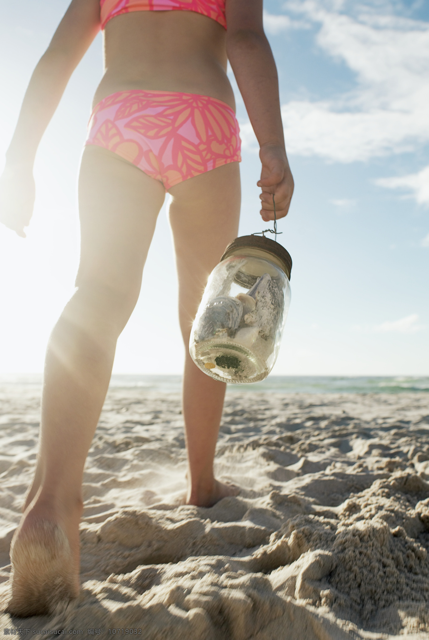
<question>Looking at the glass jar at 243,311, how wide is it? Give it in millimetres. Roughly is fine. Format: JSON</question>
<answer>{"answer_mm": 92}</answer>
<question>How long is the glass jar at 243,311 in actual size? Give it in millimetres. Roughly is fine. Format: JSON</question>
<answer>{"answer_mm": 164}</answer>
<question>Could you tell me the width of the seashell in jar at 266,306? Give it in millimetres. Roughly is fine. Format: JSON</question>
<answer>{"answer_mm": 41}</answer>
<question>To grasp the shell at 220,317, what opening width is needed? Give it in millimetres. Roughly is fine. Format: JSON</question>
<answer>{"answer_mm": 56}</answer>
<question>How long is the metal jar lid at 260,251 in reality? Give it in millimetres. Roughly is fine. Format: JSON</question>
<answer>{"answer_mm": 76}</answer>
